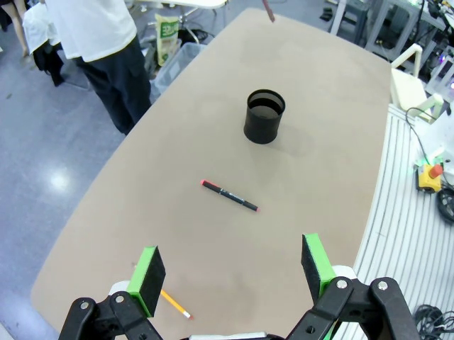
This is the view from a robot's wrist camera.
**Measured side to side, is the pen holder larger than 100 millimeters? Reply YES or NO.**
NO

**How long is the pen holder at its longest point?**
About 123 millimeters, I think.

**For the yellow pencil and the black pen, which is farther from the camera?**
The black pen is the farther one.

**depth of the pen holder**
I'd estimate 565 millimeters.

